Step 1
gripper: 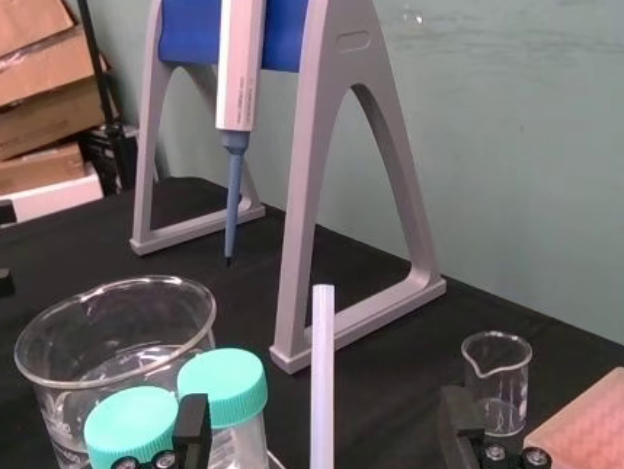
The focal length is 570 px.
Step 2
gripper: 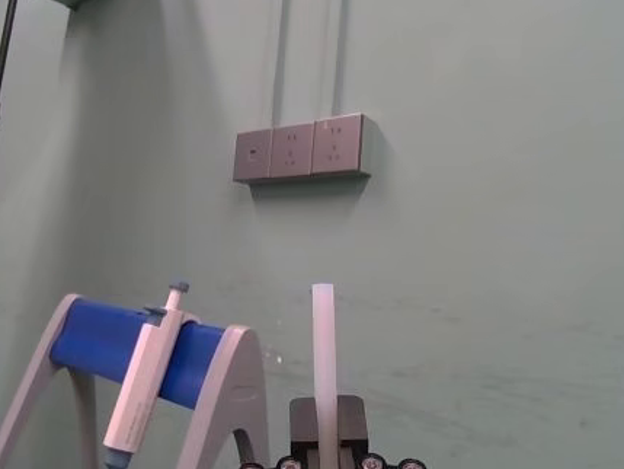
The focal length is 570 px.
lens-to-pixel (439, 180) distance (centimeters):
79.2
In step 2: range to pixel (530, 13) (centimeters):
74.2
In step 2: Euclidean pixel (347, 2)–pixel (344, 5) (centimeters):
0.7
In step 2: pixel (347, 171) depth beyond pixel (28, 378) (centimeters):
23.8
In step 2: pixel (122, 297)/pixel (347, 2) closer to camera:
pixel (347, 2)
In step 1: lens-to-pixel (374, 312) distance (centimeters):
45.4
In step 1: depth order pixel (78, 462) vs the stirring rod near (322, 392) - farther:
pixel (78, 462)
